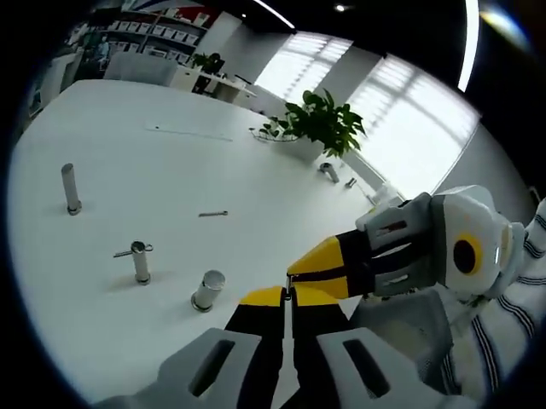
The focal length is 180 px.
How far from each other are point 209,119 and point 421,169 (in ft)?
7.73

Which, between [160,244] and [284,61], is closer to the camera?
[160,244]

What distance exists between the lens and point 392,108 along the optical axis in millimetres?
1866

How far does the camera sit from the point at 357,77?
204.2cm

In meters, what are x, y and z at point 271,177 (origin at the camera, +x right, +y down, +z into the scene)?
(-0.037, -0.086, 0.502)

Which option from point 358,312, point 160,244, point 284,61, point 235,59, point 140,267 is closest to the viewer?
point 140,267

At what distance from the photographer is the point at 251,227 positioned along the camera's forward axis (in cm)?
30.9

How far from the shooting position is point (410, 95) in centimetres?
165.1

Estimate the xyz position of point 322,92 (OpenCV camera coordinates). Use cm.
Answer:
(59.6, -185.6, 242.2)

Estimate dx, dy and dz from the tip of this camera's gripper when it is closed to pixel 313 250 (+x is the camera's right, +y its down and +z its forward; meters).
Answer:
(0.018, -0.026, 0.018)

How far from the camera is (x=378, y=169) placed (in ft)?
6.96

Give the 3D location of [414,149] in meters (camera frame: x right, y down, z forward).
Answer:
(1.662, -0.756, 1.798)

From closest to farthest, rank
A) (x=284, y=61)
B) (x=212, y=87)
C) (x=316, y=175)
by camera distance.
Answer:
1. (x=316, y=175)
2. (x=284, y=61)
3. (x=212, y=87)

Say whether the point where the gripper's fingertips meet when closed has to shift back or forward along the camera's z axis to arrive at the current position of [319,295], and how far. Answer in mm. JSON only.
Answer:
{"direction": "back", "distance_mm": 19}

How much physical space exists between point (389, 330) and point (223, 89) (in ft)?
12.57

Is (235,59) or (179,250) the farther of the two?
(235,59)

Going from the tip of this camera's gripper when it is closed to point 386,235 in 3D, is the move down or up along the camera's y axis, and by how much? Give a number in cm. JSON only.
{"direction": "up", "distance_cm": 3.8}

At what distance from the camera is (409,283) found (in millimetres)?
114

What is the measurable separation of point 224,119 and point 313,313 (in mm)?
784

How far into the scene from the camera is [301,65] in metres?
2.65

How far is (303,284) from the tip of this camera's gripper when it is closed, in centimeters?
2.1

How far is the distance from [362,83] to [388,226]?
2.87m

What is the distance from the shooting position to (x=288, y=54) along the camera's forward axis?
277.4 cm

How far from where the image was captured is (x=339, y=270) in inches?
5.00

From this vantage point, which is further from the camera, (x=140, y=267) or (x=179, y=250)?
(x=179, y=250)

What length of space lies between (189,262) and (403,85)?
292.5cm

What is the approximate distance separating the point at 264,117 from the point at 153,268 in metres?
1.30
